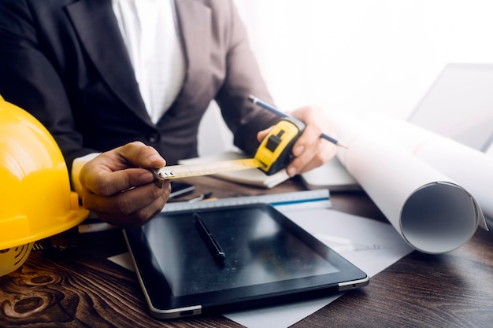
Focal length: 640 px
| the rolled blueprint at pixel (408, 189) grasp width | 7.6 cm |
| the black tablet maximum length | 23.9 cm |
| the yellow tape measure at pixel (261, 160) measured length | 20.4 cm |
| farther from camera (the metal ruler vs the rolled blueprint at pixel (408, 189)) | the metal ruler |
